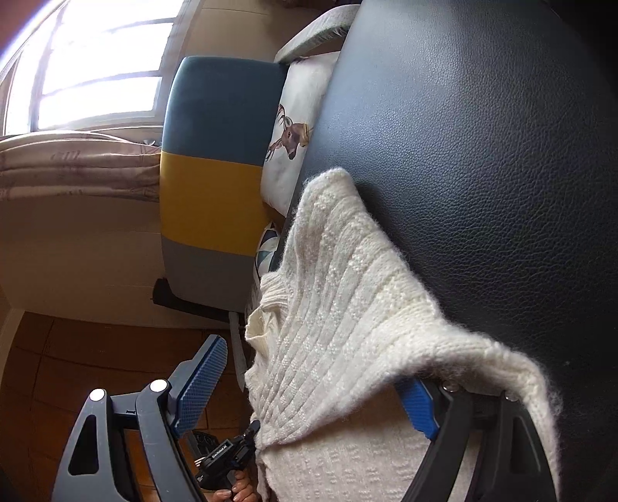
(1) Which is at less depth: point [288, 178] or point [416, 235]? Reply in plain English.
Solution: It's point [416, 235].
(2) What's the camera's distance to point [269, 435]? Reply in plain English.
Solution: It's 290 millimetres away.
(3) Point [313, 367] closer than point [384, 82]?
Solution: No.
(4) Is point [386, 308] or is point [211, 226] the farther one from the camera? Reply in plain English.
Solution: Point [211, 226] is further.
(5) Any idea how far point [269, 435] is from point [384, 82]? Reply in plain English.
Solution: 435 millimetres or so.
